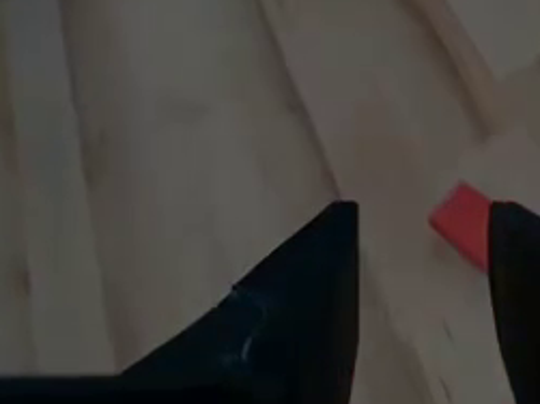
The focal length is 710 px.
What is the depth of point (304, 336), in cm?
6.5
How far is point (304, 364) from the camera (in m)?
0.061
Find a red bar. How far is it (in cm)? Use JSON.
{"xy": [461, 222], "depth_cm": 30.0}
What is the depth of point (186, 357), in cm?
6.2
